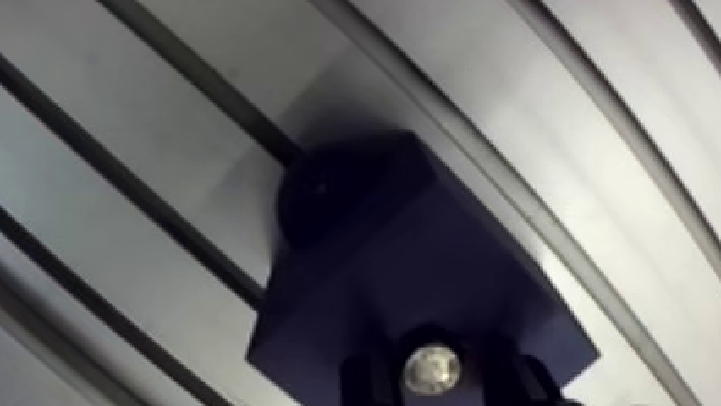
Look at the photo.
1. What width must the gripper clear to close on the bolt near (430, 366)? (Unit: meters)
0.017 m.
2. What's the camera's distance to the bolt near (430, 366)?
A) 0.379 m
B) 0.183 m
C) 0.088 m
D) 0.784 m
B) 0.183 m
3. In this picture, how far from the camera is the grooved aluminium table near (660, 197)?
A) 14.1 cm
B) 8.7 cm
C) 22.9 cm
C) 22.9 cm
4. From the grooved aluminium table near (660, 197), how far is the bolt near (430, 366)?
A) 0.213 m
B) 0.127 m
B) 0.127 m
